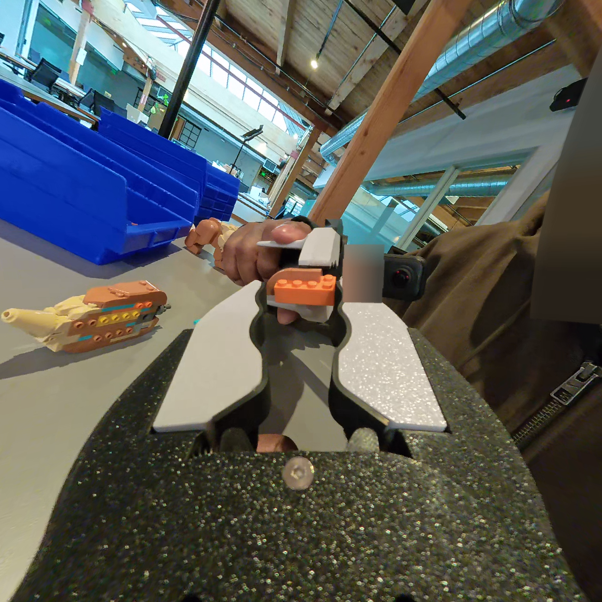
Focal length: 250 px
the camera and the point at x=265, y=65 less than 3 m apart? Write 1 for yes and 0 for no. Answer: 0
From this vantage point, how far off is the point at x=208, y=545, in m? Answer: 0.041 m
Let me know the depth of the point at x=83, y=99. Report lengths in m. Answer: 3.722 m
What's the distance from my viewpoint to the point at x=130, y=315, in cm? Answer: 19.5 cm
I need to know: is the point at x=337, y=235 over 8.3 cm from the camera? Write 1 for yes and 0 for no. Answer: 1
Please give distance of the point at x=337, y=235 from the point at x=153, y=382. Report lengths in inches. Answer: 6.0 in
